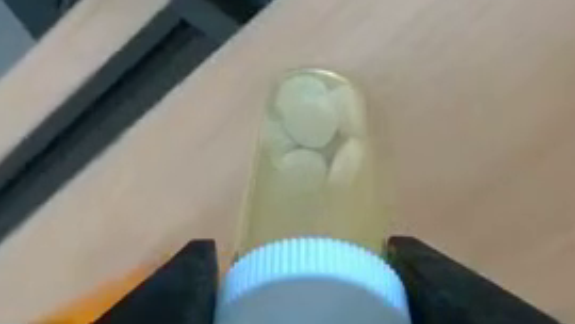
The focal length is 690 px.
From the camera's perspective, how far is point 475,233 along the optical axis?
6.11 inches

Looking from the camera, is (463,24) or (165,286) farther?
(463,24)

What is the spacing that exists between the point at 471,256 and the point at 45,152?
0.126 m

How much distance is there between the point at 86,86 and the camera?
0.653 feet

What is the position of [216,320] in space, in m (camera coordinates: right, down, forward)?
(-0.010, 0.021, 0.091)

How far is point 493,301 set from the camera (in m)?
0.083

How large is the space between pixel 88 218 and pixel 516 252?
0.103 meters

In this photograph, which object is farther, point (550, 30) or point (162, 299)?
point (550, 30)

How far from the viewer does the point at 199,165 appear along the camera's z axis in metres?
0.167

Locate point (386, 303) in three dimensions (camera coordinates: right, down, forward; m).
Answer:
(0.012, 0.018, 0.088)

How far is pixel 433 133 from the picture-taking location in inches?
6.09

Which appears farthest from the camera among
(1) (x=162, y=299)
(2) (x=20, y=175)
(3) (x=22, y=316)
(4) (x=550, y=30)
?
(2) (x=20, y=175)

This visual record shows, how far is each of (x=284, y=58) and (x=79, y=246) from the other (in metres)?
0.072

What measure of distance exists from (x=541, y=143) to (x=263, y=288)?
0.087m

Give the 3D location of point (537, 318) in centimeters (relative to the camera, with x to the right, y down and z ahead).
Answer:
(2.8, 1.7, 7.9)

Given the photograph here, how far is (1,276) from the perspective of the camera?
0.597ft

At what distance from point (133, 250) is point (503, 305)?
4.40 inches

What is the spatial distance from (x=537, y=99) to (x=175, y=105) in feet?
0.267

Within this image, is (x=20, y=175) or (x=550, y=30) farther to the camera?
(x=20, y=175)

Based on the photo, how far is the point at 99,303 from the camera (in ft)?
0.525

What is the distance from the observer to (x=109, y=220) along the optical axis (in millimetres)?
173

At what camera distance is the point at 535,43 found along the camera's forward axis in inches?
5.83

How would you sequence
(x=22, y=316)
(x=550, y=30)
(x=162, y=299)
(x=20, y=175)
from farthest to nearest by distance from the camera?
1. (x=20, y=175)
2. (x=22, y=316)
3. (x=550, y=30)
4. (x=162, y=299)
